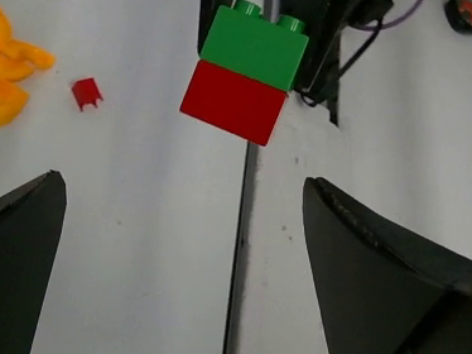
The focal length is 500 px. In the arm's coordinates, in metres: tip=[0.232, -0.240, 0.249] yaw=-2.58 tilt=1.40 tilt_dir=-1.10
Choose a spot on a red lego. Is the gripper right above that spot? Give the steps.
Red lego: at (226, 99)
Spot straight below the gripper: (22, 298)
Gap right in the picture ≈ 0.011 m
Gap up in the picture ≈ 0.030 m
Picture right, in the arm's axes = (cos(yaw), sin(yaw)) = (cos(-2.58), sin(-2.58)) = (-0.846, -0.533)
Picture up, in the arm's axes = (-sin(yaw), cos(yaw)) = (0.533, -0.846)
Move = gap right * picture right + gap up * picture up = 0.011 * (-0.846, -0.533) + 0.030 * (0.533, -0.846) = (0.007, -0.031) m
Goal = tip + move = (0.232, -0.240) + (0.007, -0.031) = (0.239, -0.271) m
Distance to move = sqrt(0.007^2 + (-0.031)^2) = 0.032 m
Lined up (within 0.02 m)? 0.032 >= 0.02, so no
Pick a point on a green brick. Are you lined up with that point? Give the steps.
Green brick: at (258, 48)
Spot straight below the gripper: (22, 298)
Gap right in the picture ≈ 0.015 m
Gap up in the picture ≈ 0.043 m
Picture right, in the arm's axes = (cos(yaw), sin(yaw)) = (cos(-2.58), sin(-2.58)) = (-0.846, -0.533)
Picture up, in the arm's axes = (-sin(yaw), cos(yaw)) = (0.533, -0.846)
Move = gap right * picture right + gap up * picture up = 0.015 * (-0.846, -0.533) + 0.043 * (0.533, -0.846) = (0.010, -0.044) m
Goal = tip + move = (0.232, -0.240) + (0.010, -0.044) = (0.242, -0.284) m
Distance to move = sqrt(0.010^2 + (-0.044)^2) = 0.045 m
Lined up (within 0.02 m)? 0.045 >= 0.02, so no
